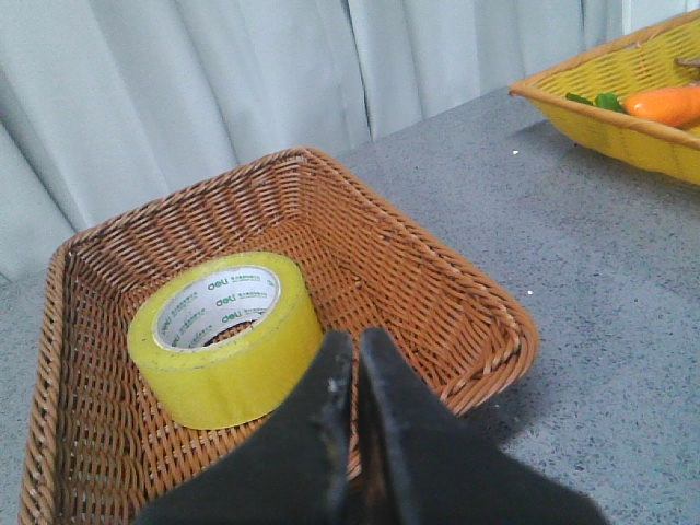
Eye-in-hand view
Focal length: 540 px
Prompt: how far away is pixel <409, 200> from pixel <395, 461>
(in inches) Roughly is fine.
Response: around 18 inches

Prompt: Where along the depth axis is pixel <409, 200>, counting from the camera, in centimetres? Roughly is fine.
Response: around 51 centimetres

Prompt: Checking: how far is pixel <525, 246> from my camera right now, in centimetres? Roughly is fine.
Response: around 42 centimetres

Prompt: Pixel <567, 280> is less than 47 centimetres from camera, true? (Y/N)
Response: Y

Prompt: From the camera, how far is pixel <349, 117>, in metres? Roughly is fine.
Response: around 0.61 metres

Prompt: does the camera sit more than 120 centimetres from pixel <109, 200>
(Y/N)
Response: N

